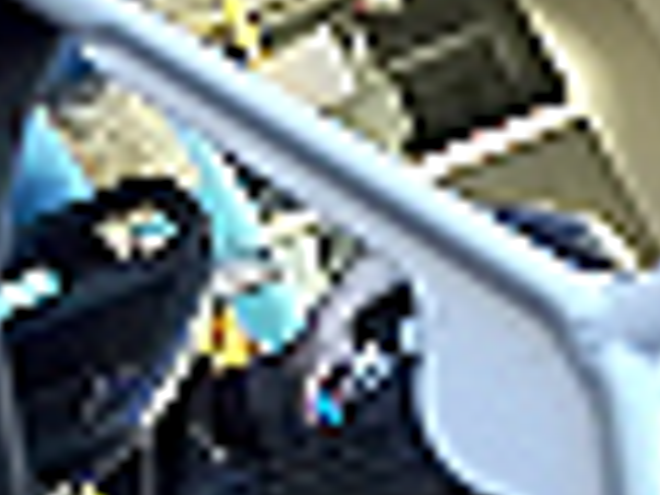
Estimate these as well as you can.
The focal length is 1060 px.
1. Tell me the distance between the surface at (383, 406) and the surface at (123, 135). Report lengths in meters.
Somewhere around 0.98 meters.
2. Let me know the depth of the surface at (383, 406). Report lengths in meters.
The camera is 1.37 meters from the surface at (383, 406).
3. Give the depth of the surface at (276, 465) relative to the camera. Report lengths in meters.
The camera is 1.37 meters from the surface at (276, 465).
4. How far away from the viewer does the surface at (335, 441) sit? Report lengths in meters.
1.38 meters from the camera.
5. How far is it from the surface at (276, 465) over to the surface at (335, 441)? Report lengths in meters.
My estimate is 0.08 meters.
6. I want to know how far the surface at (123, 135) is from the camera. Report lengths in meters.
Approximately 2.13 meters.
